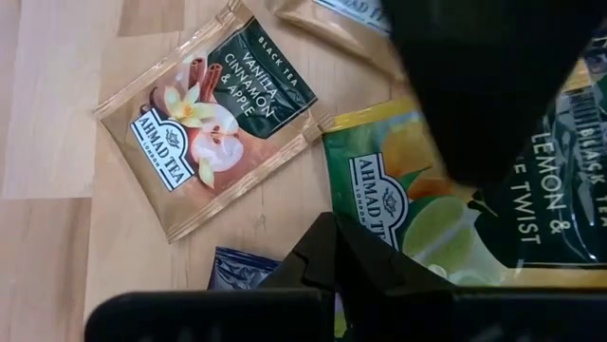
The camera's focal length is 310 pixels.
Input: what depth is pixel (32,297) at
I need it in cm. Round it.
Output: 12
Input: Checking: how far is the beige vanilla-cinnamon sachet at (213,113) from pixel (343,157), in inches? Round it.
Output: 2
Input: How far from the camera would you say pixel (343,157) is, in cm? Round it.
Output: 10
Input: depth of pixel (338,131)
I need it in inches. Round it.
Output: 4
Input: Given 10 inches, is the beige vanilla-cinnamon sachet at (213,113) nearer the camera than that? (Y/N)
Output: Y.
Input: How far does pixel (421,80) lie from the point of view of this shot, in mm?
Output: 96
